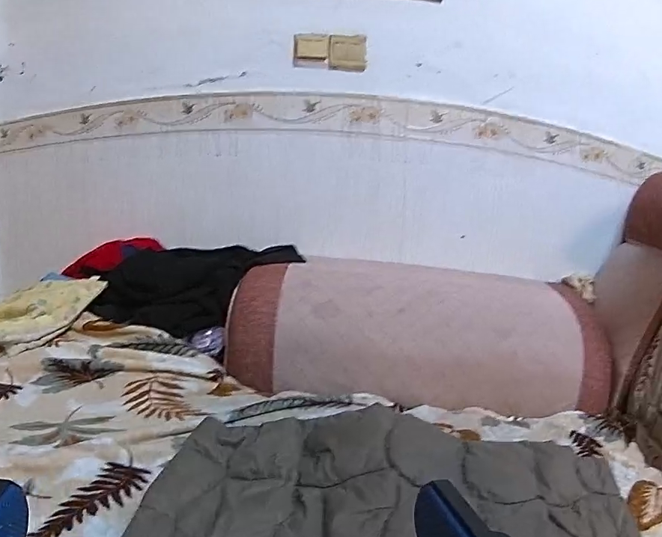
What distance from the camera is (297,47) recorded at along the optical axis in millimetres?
1049

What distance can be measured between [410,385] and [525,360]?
240 mm

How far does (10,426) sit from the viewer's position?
0.54 meters

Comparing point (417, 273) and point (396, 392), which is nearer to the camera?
point (396, 392)

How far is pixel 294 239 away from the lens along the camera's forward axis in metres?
1.12

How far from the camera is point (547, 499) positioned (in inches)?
15.88

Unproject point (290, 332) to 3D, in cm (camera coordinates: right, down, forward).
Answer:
(-7.5, 11.9, 84.8)

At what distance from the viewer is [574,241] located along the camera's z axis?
3.586 feet

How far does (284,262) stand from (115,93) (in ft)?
2.12

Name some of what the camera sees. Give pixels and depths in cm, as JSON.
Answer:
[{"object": "pink bolster", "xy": [413, 336], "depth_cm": 84.4}]

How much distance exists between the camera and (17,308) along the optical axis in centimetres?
87.1

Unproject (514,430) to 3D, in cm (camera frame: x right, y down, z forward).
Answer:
(34.8, 27.2, 75.8)

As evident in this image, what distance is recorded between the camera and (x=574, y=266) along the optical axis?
1.10 meters

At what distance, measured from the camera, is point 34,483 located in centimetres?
43.1

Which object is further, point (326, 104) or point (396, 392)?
point (326, 104)

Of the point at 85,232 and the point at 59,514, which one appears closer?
the point at 59,514

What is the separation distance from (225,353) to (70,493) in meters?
0.49

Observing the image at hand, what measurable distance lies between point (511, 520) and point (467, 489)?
5.7 cm
